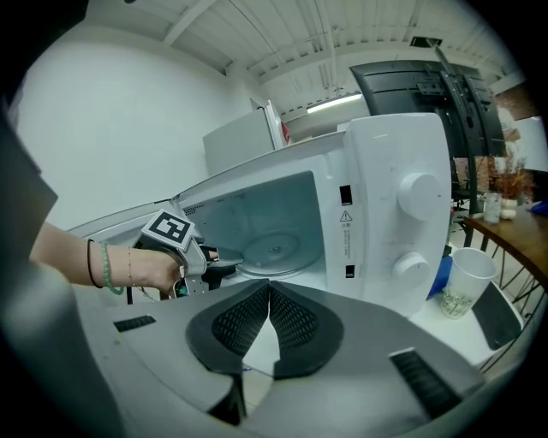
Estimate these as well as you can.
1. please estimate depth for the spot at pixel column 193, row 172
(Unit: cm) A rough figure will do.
83 centimeters.
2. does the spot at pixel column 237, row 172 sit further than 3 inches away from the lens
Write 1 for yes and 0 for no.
1
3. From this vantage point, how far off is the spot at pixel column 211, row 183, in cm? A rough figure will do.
20 centimeters.
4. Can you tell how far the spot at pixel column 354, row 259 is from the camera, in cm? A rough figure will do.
15 centimeters.
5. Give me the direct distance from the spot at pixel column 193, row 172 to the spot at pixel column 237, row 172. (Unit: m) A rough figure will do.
0.88 meters.
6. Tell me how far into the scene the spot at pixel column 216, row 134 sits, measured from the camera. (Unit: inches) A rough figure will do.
31 inches.
